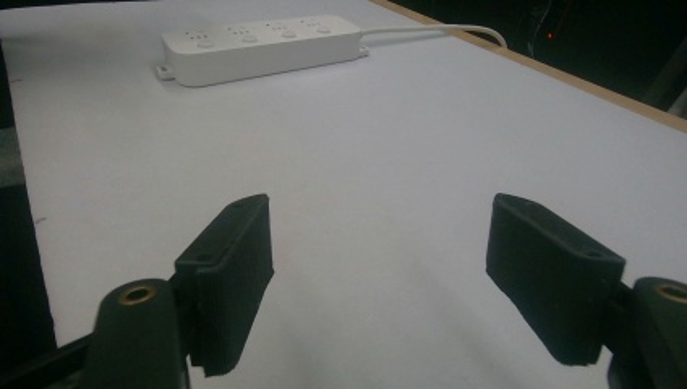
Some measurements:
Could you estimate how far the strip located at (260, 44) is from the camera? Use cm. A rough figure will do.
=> 33 centimetres.
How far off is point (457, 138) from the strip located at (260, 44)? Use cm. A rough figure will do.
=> 20 centimetres.
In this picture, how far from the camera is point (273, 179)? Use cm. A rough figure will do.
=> 24 centimetres.
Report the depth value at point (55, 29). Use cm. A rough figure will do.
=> 39 centimetres.
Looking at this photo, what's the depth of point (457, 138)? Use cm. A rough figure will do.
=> 30 centimetres.
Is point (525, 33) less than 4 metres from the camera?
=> Yes.
